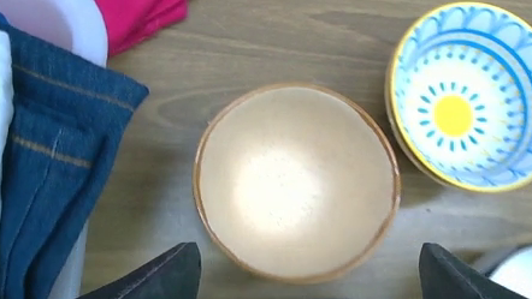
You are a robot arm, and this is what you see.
forward gap from the jaw tips along the approach axis to the floral-patterned bowl seen at 477,97 = 19 cm
sideways move to the floral-patterned bowl seen at 477,97 = 11 cm right
the tan bowl seen at 296,181 distance from fingertips = 17 cm
